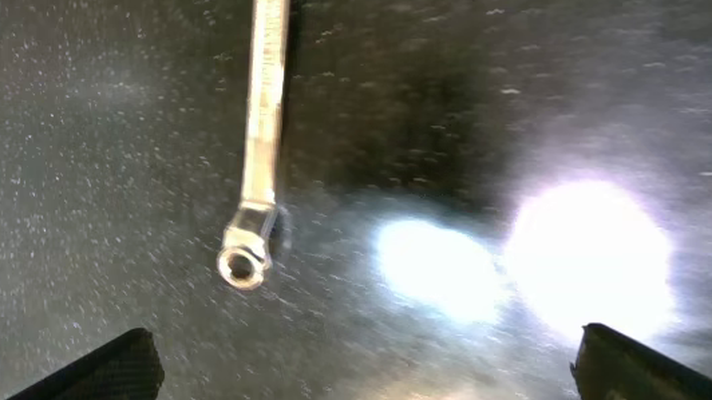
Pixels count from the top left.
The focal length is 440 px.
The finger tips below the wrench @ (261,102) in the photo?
yes
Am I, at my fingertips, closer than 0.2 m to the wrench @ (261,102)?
yes
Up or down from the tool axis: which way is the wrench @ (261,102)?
up
